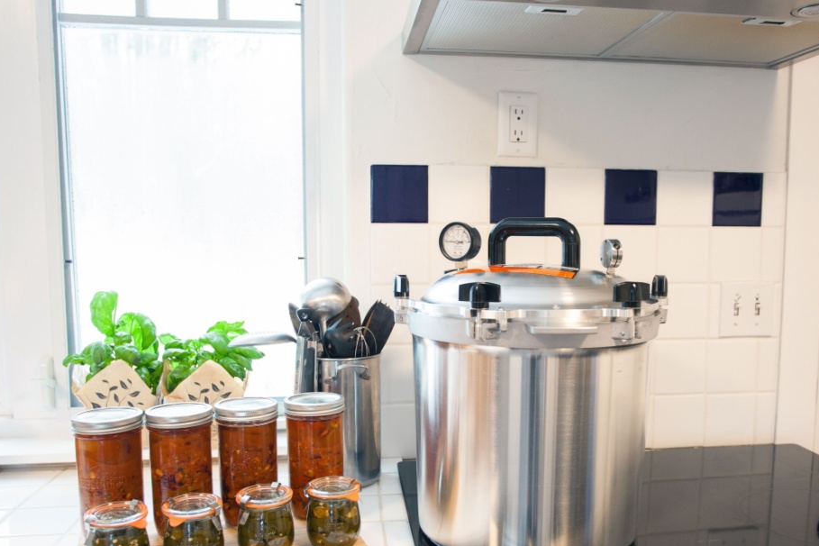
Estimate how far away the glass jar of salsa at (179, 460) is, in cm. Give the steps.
Endpoints: (151, 407), (162, 535)
Actual span ~ 16.6 cm
Span in the image = sqrt((162 - 151)**2 + (535 - 407)**2) = 128 px
Focal length ~ 680 px
Depth = focal length * actual span / span in the image = 680 * 16.6 / 128 = 88.2 cm
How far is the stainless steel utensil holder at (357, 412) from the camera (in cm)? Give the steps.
Endpoints: (362, 357), (363, 487)
Actual span ~ 21.0 cm
Span in the image = sqrt((363 - 362)**2 + (487 - 357)**2) = 130 px
Depth = focal length * actual span / span in the image = 680 * 21.0 / 130 = 109.8 cm
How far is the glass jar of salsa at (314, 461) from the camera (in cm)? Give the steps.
Endpoints: (295, 394), (304, 518)
Actual span ~ 17.5 cm
Span in the image = sqrt((304 - 295)**2 + (518 - 394)**2) = 124 px
Depth = focal length * actual span / span in the image = 680 * 17.5 / 124 = 96.0 cm
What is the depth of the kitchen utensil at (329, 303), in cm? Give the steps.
Endpoints: (345, 285), (312, 320)
Actual span ~ 7.5 cm
Span in the image = sqrt((345 - 312)**2 + (320 - 285)**2) = 48 px
Depth = focal length * actual span / span in the image = 680 * 7.5 / 48 = 106.2 cm
